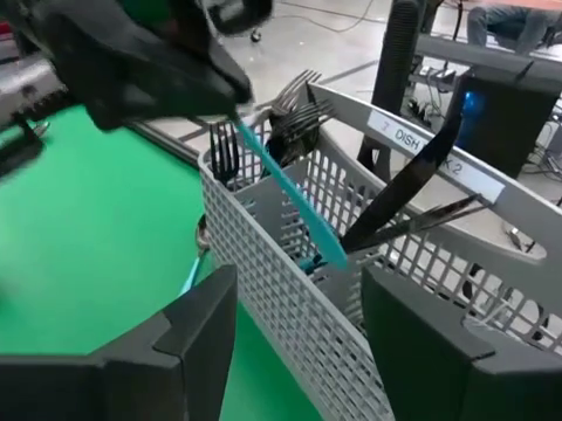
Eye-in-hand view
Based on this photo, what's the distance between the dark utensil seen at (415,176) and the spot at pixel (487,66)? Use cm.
236.3 centimeters

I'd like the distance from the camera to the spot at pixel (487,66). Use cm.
217.8 centimeters

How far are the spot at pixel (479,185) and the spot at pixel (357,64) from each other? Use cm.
373.7 centimeters

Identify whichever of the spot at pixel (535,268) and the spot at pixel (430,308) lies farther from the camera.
the spot at pixel (535,268)

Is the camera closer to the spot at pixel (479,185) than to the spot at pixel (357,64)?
yes

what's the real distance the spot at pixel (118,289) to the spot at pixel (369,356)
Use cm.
28.5 centimeters

